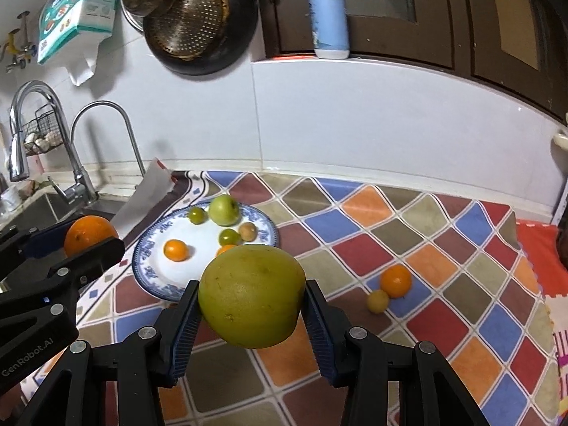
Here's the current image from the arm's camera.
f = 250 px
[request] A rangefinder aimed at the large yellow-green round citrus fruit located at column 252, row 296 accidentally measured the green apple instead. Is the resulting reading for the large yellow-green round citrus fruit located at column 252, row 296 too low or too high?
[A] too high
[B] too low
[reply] [A]
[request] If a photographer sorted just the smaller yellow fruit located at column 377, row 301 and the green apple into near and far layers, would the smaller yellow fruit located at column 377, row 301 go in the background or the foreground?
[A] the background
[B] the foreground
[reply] [B]
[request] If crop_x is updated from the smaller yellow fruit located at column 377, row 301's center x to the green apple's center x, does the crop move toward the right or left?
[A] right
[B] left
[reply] [B]
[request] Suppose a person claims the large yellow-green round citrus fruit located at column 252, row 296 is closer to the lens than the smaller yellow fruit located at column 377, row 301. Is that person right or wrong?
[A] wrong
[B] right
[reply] [B]
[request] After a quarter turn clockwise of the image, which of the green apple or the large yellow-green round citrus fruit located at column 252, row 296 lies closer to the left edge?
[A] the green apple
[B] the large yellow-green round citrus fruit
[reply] [B]
